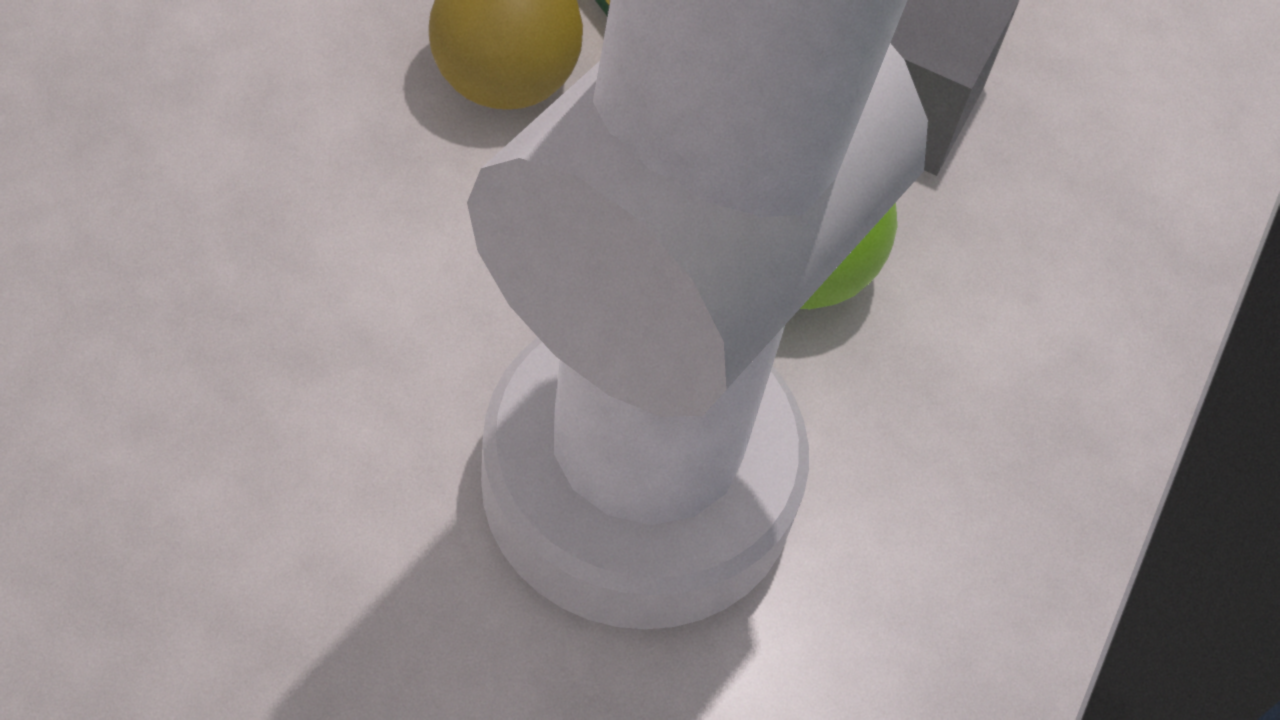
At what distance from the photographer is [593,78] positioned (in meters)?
0.411

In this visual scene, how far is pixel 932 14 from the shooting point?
0.624m

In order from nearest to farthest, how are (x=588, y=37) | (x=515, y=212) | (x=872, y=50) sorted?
(x=872, y=50)
(x=515, y=212)
(x=588, y=37)

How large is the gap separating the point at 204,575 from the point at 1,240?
0.492ft

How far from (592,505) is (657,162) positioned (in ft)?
0.571

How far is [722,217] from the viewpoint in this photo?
0.383 meters

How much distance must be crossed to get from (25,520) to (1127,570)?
35.9cm

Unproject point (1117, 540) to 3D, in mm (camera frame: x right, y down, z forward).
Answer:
(161, 61, 577)

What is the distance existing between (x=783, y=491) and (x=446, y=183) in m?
0.182

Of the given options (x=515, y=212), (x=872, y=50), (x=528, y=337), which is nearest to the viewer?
(x=872, y=50)

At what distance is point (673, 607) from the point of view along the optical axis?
1.730 ft

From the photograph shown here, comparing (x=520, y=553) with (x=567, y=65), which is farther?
(x=567, y=65)

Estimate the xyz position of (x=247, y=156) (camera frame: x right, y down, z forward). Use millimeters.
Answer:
(-143, -74, 625)

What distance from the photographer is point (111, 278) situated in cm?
59.3

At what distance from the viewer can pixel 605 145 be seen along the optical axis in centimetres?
38.3

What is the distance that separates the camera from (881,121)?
0.413m

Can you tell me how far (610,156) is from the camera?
38.1 centimetres

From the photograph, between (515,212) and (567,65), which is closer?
(515,212)

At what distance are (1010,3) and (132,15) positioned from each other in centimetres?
33.1

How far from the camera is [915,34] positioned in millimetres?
618

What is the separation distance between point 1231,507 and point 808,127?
53.82 inches

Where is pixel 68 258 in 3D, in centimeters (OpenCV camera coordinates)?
(-19.9, -3.5, 59.5)

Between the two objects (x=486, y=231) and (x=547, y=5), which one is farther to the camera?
(x=547, y=5)
